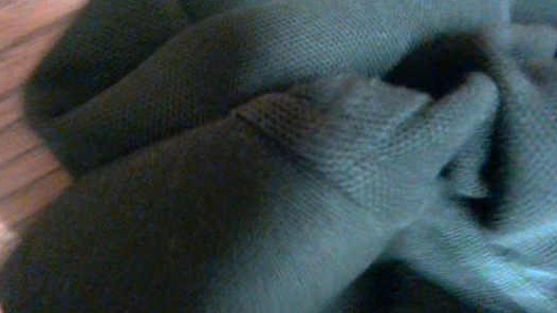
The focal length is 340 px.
If I drew a straight line from the spot at pixel x=71, y=274 to the spot at pixel x=143, y=47, how long would it be in centimeters? A rough figure will do.
5cm
Where along the depth axis is the spot at pixel x=121, y=92, counting from the camera in centimeters? A rough figure will do.
7cm
From this vantage point, how far off is the spot at pixel x=143, y=47 in centimeters? A rough figure will do.
7cm
what is distance of the spot at pixel x=488, y=293 to the camera
Report lengths in centimeters. A rough figure will do.
8cm
Please determine how far apart the spot at pixel x=433, y=158 and the spot at pixel x=375, y=43 are. Report lengths in centimeters. A rough figure will do.
3cm
